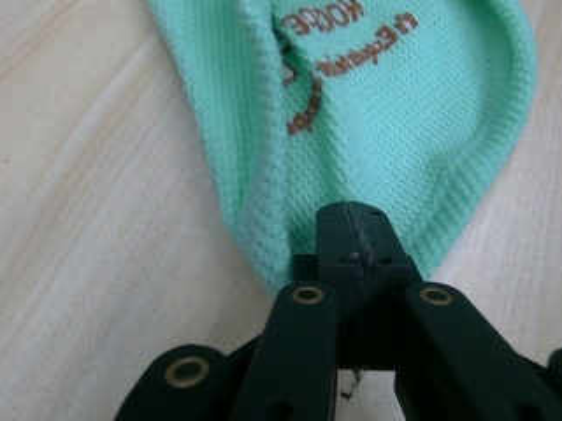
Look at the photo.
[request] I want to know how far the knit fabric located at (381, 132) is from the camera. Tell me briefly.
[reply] The camera is 10.7 centimetres from the knit fabric located at (381, 132).
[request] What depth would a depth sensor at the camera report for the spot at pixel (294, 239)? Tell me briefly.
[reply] Somewhere near 9.6 centimetres.
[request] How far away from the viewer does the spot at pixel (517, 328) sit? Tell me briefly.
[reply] 10.9 centimetres, roughly.
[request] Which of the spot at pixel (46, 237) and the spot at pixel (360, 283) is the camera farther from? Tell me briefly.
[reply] The spot at pixel (46, 237) is the farther one.
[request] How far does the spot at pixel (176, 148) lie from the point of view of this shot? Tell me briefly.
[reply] The camera is 12.1 centimetres from the spot at pixel (176, 148).
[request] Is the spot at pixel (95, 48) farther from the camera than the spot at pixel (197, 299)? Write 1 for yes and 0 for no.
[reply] 1
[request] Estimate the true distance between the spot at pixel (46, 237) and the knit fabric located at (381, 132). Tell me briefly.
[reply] roughly 9.9 centimetres
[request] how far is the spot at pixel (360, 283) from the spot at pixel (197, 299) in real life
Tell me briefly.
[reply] 5.2 centimetres
